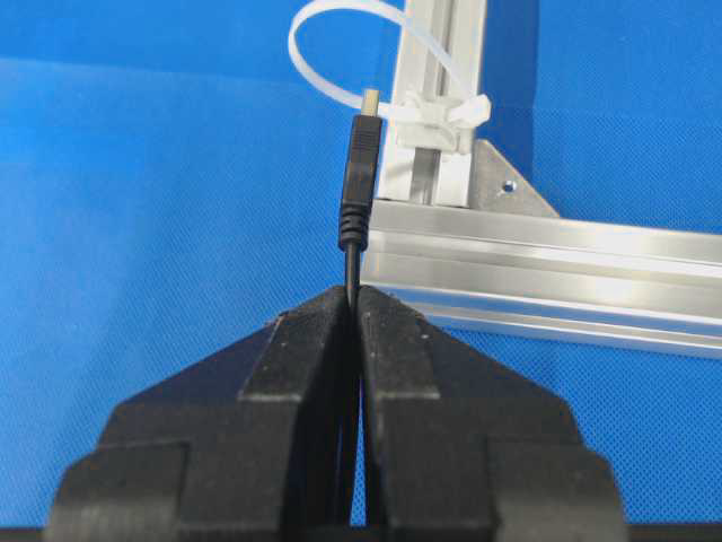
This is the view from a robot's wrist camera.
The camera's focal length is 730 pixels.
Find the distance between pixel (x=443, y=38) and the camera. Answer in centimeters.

26.5 centimeters

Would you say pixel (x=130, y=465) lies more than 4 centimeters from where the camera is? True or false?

True

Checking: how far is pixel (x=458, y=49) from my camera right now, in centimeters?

25.9 centimeters

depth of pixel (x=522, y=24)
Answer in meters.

0.298 meters

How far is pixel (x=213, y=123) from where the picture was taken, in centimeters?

28.1 centimeters

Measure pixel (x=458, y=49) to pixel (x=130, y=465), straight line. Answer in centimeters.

22.1 centimeters

